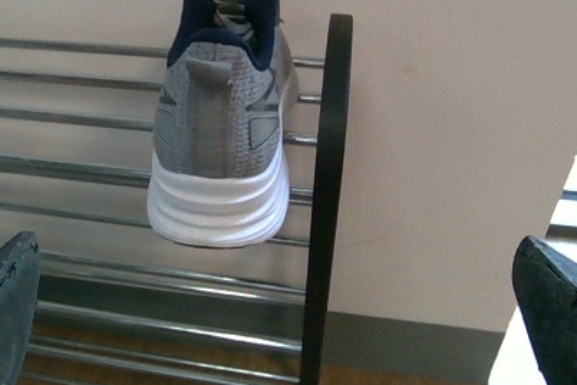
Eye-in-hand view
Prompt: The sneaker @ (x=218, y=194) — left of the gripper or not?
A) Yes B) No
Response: A) Yes

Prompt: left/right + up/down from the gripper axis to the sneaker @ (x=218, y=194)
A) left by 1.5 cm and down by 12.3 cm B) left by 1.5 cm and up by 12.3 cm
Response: A) left by 1.5 cm and down by 12.3 cm

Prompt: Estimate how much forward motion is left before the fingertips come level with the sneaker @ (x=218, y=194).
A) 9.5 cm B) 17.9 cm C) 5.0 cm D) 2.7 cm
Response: B) 17.9 cm

